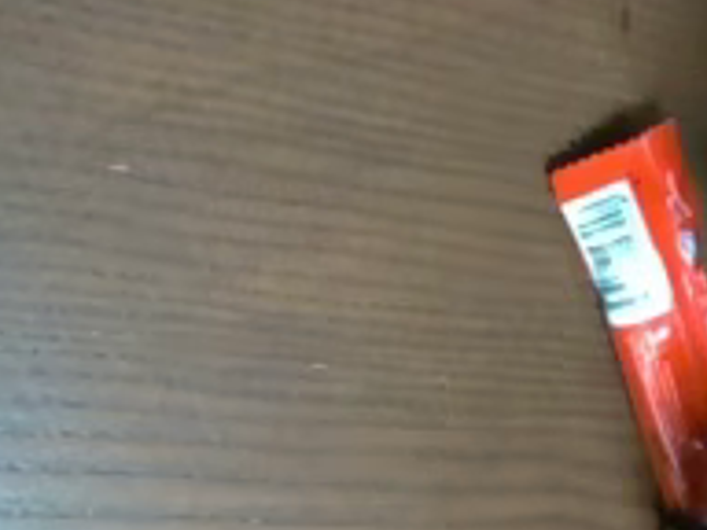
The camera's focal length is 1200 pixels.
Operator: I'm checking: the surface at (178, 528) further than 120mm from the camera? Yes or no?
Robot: Yes
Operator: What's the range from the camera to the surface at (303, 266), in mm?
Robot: 240mm
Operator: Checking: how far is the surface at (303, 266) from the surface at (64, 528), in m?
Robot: 0.067m
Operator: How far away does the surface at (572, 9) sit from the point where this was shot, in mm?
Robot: 256mm
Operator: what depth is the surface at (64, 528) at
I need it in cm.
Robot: 23.0cm
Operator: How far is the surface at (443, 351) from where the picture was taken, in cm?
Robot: 26.0cm
